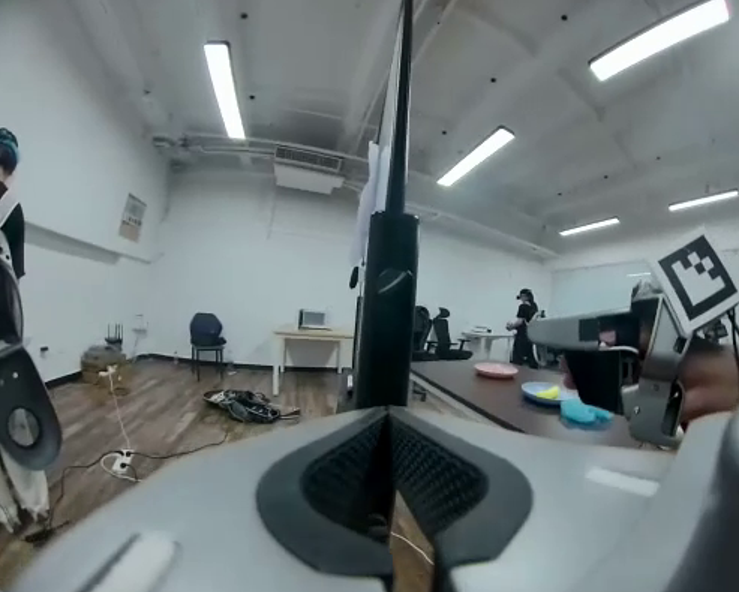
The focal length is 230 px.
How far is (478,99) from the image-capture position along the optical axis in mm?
2111

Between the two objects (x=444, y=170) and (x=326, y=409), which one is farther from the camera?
(x=444, y=170)

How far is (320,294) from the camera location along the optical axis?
3570 millimetres

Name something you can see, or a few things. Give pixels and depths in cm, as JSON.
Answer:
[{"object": "post", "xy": [390, 281], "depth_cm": 15.9}]

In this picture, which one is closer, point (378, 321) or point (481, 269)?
point (378, 321)

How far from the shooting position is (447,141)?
299.0cm

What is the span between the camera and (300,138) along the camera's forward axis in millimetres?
2984

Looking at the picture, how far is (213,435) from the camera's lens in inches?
56.84

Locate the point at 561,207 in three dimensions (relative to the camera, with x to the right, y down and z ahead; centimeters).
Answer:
(452.4, -213.8, 411.0)

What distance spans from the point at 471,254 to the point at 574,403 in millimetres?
4280

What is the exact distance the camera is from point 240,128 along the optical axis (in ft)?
6.34

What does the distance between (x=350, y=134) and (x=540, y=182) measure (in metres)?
3.74

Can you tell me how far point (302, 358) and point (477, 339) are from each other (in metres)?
3.35

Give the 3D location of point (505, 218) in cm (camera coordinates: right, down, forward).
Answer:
(322.3, -187.9, 467.4)

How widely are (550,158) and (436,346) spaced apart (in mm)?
3885

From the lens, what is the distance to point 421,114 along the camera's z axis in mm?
2523

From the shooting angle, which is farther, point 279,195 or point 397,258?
point 279,195

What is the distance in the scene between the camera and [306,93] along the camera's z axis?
2.14 metres
